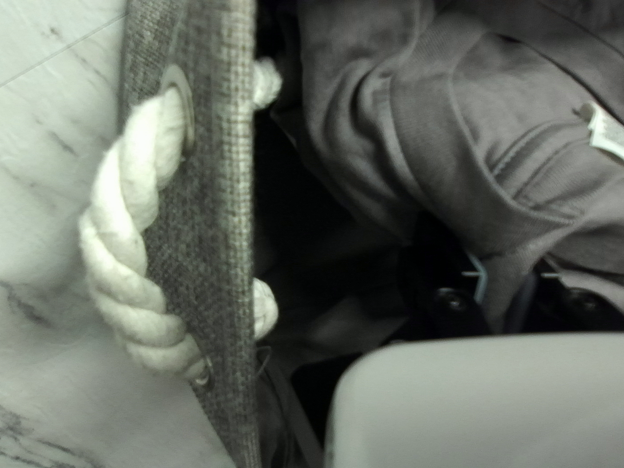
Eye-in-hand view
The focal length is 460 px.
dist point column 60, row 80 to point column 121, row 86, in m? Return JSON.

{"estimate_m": 0.022}

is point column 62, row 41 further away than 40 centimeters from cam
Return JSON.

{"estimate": false}

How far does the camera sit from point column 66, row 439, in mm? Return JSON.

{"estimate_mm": 239}

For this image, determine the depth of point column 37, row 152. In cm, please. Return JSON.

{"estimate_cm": 17.4}

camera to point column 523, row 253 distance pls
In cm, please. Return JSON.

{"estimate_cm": 12.8}

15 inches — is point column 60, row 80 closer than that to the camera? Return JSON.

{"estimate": true}

